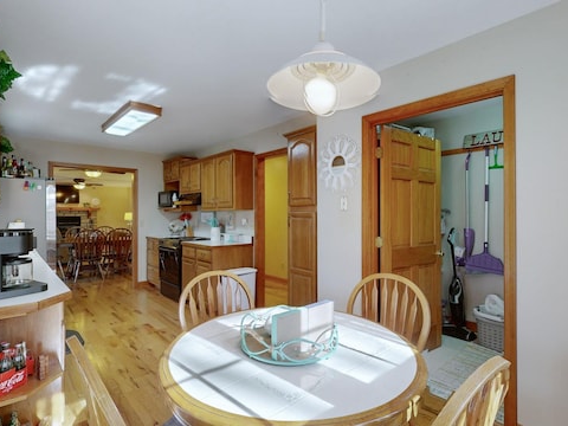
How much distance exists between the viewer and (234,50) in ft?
7.22

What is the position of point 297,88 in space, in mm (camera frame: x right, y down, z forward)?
(62, -575, 1489)

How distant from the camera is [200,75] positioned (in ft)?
8.51

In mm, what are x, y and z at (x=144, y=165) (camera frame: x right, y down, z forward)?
(-2472, -854, 5768)

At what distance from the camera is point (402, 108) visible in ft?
7.75

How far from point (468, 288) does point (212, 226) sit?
361cm

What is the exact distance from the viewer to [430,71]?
2.21 m

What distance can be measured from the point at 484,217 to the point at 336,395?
3151 mm

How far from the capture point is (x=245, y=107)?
340 centimetres

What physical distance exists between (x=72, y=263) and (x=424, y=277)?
627 cm

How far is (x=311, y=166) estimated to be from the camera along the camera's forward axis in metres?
3.16

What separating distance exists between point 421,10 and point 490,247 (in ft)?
8.44

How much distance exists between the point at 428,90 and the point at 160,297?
14.8 feet

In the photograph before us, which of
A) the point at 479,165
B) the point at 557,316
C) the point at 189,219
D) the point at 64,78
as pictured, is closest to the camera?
the point at 557,316

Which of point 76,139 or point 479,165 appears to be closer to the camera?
point 479,165

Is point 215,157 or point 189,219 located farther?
point 189,219

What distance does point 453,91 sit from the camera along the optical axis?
82.0 inches

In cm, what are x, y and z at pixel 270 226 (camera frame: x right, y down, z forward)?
(-25, 25, 603)

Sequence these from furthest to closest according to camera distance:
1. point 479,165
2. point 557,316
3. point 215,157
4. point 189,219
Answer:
point 189,219
point 215,157
point 479,165
point 557,316

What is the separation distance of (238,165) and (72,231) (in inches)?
169

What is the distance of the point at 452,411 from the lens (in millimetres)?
614

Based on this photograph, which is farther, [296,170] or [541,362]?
[296,170]

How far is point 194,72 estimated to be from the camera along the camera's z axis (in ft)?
8.36
